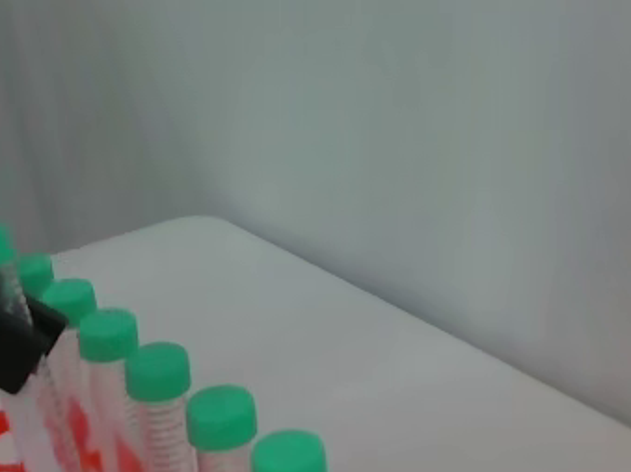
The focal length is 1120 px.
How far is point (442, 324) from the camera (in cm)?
57.5
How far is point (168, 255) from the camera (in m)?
0.67
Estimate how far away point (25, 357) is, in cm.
31.3
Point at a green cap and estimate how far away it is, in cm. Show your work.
Position in the image: (287, 458)
Endpoints: (254, 470), (324, 464)
Apparent size = sqrt((324 - 254)**2 + (470 - 464)**2) = 70 px
True size ~ 1.8 cm
Depth = focal length * true size / apparent size = 1120 * 1.8 / 70 = 28.8 cm
